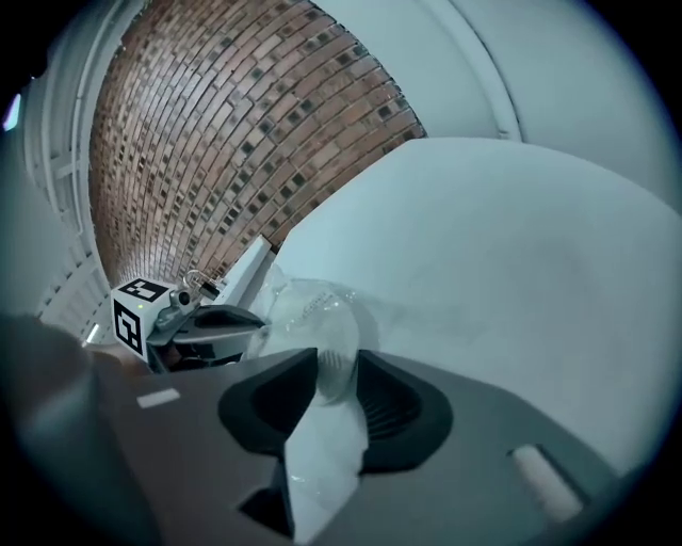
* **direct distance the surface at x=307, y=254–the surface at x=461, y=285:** 287 millimetres.
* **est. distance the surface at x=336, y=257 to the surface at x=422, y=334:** 172 millimetres.
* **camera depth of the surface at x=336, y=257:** 246 millimetres.
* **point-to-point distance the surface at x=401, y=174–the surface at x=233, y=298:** 613 millimetres.
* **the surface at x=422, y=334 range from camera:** 97 millimetres.
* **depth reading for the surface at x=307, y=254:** 337 millimetres.
